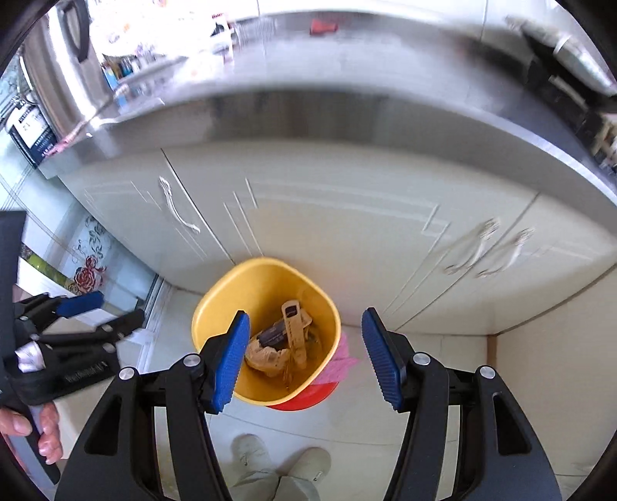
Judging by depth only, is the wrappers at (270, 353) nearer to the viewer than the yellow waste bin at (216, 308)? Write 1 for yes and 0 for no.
0

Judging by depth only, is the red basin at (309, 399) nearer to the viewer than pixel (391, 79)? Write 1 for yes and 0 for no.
0

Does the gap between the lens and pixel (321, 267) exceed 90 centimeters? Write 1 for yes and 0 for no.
0

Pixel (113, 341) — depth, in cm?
10.9

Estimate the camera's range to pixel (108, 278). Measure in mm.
595

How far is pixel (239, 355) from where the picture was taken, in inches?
3.8

